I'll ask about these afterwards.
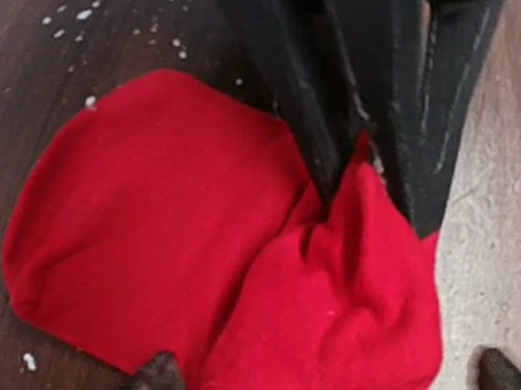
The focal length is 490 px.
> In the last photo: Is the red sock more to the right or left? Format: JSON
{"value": "left"}
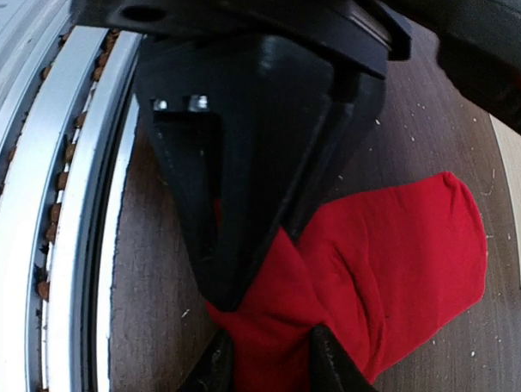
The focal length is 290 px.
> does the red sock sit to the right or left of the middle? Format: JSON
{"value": "right"}
